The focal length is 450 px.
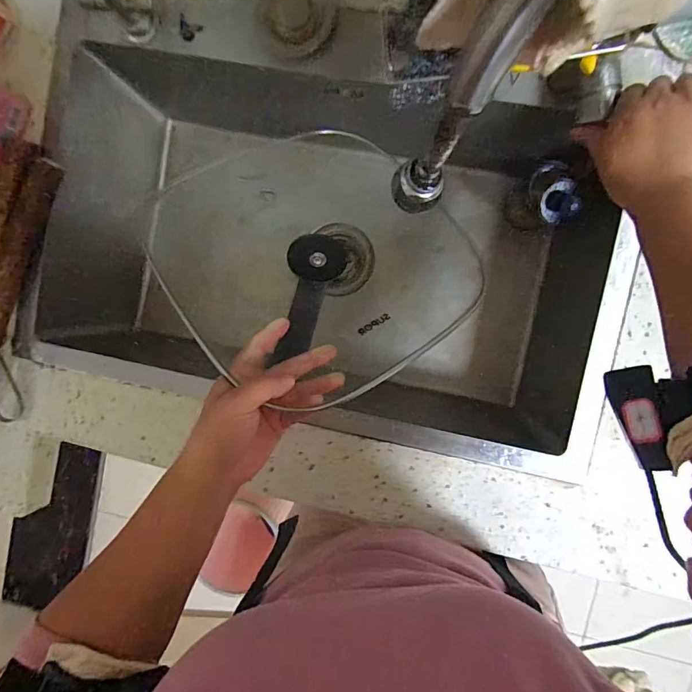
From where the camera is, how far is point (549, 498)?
47.5cm

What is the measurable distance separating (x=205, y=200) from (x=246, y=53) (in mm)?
257

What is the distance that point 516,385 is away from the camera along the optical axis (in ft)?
2.085

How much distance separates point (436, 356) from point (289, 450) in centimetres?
26.0

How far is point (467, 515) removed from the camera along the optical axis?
0.488m

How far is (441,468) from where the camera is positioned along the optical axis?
48.9 centimetres

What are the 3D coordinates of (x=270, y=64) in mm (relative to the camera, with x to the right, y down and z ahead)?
(-84, -319, 499)

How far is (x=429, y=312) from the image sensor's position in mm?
682

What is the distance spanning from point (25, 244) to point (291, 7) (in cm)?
40.3

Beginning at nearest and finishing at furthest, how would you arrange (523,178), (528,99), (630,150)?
(630,150) → (528,99) → (523,178)

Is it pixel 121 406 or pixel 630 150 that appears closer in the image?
pixel 630 150

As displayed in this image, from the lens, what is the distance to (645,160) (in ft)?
1.114

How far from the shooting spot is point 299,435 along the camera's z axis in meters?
0.521

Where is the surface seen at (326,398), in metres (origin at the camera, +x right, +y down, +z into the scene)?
(-0.016, 0.045, 0.383)

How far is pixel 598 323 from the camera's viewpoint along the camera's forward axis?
45.4 centimetres

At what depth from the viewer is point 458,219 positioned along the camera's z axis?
64.8cm

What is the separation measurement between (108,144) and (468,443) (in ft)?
1.962

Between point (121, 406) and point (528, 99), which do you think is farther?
point (121, 406)

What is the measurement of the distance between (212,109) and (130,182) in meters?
0.161

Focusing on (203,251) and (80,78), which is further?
(203,251)

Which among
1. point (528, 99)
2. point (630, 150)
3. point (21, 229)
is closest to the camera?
point (630, 150)

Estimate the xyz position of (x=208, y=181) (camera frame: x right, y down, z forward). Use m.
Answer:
(-0.214, -0.258, 0.701)

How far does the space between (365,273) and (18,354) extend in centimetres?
45.9
